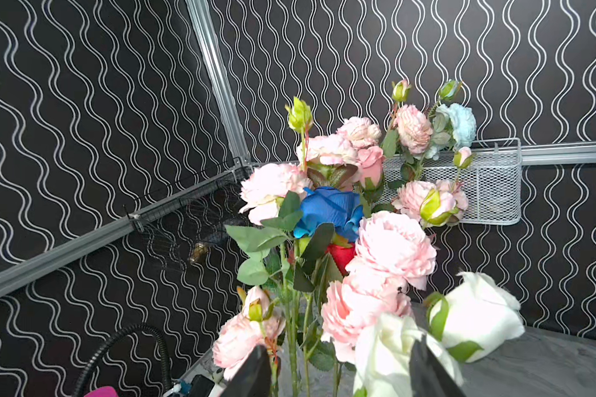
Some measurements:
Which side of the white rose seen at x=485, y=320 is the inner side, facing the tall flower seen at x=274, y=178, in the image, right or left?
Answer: Left.
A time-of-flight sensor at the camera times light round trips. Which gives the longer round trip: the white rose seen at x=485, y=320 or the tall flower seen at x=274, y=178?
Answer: The tall flower.
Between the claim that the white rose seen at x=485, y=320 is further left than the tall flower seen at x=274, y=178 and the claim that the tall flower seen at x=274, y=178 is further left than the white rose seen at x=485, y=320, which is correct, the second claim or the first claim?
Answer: The second claim.
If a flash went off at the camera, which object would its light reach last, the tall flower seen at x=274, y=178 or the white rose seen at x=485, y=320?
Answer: The tall flower.
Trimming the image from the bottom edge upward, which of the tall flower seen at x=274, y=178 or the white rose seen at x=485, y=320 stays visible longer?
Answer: The tall flower.
